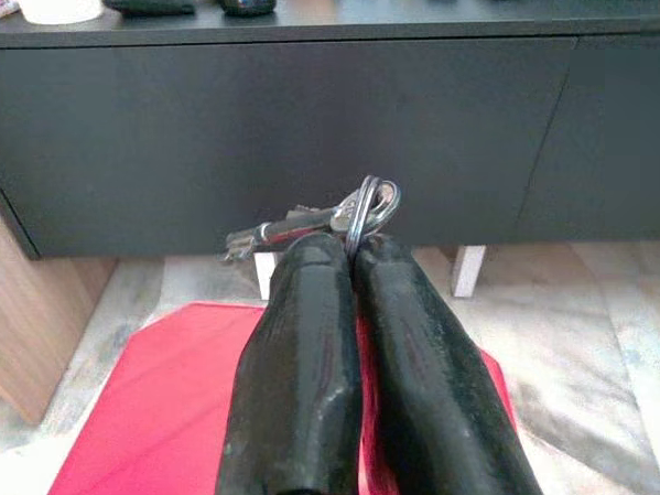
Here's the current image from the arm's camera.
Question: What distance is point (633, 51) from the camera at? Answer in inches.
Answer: 21.3 in

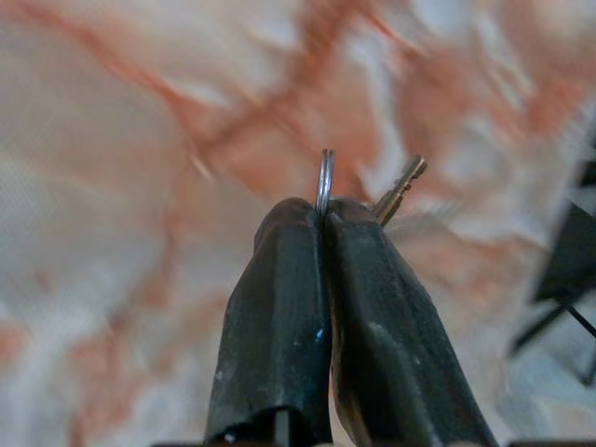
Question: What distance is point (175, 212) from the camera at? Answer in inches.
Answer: 5.4 in

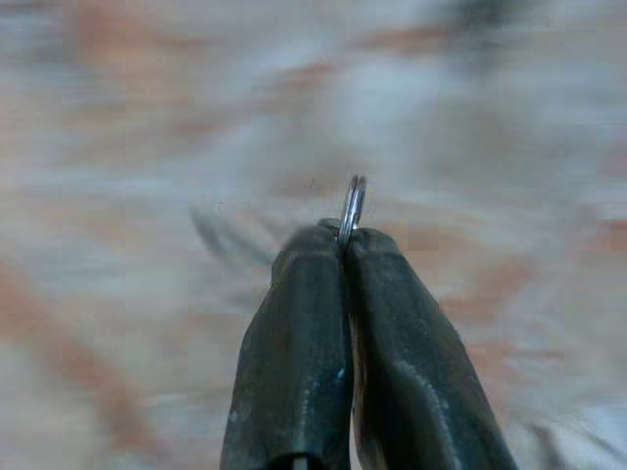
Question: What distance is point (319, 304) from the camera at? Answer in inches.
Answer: 2.4 in

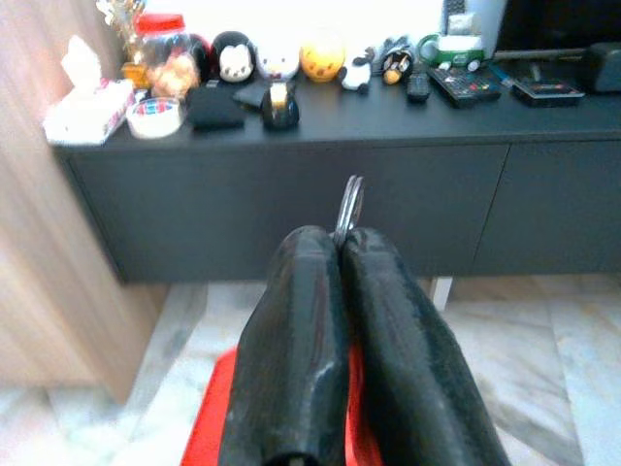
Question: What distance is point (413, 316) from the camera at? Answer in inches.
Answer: 2.4 in

